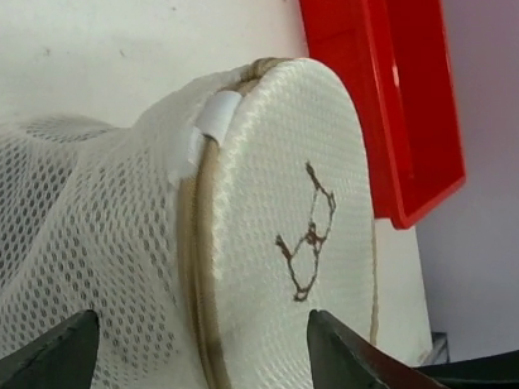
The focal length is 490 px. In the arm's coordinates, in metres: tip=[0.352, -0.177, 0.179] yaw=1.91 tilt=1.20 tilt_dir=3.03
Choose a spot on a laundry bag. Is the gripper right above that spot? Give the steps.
Laundry bag: at (201, 225)
Spot straight below the gripper: (205, 313)
Offset right in the image ~ -0.006 m
Offset up in the image ~ 0.025 m
Image right, in the arm's axes = (cos(yaw), sin(yaw)) = (cos(1.91), sin(1.91)) = (-0.333, 0.943)
Image up, in the arm's axes = (-sin(yaw), cos(yaw)) = (-0.943, -0.333)
Move = offset right * image right + offset up * image up = -0.006 * (-0.333, 0.943) + 0.025 * (-0.943, -0.333) = (-0.022, -0.014) m
New position = tip + move = (0.352, -0.177) + (-0.022, -0.014) = (0.330, -0.191) m
Distance to move = sqrt((-0.022)**2 + (-0.014)**2) = 0.026 m
Lined up (within 0.02 m)? 0.026 >= 0.02, so no
